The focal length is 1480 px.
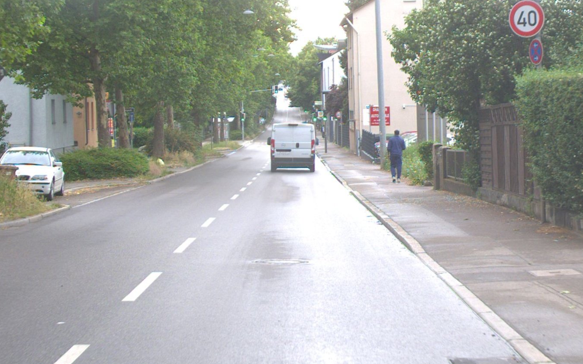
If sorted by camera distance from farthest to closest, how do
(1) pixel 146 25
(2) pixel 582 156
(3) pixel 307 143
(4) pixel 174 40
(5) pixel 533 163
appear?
(3) pixel 307 143
(4) pixel 174 40
(1) pixel 146 25
(5) pixel 533 163
(2) pixel 582 156

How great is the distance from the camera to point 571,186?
73.2 feet

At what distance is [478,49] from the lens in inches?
1263

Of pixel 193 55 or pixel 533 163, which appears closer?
pixel 533 163

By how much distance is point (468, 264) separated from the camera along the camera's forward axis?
60.0 feet

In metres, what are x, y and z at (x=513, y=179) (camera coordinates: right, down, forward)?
(4.53, -0.06, 30.17)

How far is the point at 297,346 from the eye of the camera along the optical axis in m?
11.3

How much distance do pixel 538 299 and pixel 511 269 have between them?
10.8ft

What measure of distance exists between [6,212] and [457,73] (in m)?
11.3

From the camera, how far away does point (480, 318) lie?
12.9m

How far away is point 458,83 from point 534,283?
18114mm

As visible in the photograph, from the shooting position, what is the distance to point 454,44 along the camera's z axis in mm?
32443

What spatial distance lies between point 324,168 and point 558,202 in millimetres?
44002

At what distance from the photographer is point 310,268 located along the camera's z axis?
17.8 m

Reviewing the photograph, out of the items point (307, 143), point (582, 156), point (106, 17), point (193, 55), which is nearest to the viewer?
point (582, 156)

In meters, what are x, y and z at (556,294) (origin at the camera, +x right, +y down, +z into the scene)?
(2.61, 1.10, 14.57)

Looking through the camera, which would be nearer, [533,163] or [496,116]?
[533,163]

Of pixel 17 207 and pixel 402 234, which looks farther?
pixel 17 207

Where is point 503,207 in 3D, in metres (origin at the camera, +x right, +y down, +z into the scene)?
(4.20, 0.50, 29.42)

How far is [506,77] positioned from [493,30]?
1160 mm

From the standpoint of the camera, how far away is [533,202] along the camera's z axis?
26.9 meters

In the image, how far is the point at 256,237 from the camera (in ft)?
77.2

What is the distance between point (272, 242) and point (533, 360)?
12.3 metres
